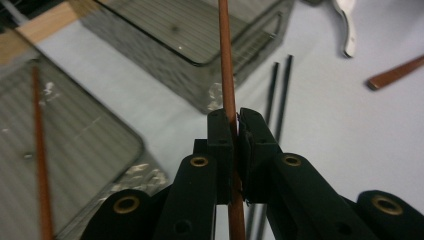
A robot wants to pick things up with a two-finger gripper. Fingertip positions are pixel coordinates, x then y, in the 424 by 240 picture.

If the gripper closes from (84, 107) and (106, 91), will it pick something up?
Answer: Yes

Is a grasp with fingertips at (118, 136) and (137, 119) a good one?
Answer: No

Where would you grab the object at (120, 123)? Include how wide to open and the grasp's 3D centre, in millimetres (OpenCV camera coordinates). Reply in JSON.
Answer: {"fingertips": [[79, 101], [97, 87]], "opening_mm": 25, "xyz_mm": [-142, -30, 250]}

